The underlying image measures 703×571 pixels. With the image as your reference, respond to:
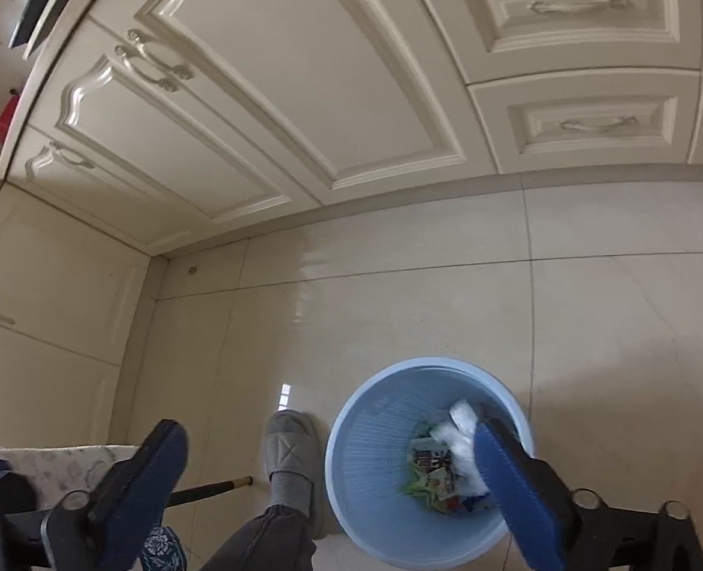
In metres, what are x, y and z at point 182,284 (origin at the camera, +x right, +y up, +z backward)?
(-0.587, 0.010, -1.198)

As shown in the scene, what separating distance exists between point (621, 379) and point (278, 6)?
0.761 metres

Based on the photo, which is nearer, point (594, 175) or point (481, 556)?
point (481, 556)

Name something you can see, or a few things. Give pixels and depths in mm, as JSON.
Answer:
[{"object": "bin", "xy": [371, 434], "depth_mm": 481}]

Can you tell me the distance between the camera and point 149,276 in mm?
1245

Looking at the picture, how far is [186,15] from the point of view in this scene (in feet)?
1.265

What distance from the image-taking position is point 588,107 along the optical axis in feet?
1.473

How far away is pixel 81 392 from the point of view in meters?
0.951

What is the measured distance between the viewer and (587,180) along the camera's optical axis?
2.060 feet

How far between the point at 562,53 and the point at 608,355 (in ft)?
1.571

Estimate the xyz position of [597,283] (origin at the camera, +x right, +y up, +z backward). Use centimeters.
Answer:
(44.9, 1.5, -56.6)

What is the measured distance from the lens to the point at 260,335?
3.012ft

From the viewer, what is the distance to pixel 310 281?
901mm

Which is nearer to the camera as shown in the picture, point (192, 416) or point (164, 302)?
point (192, 416)

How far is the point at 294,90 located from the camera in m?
0.536

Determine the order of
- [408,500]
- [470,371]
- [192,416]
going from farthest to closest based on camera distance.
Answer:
[192,416] → [408,500] → [470,371]

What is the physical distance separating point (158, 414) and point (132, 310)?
397mm

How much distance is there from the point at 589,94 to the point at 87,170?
42.67 inches
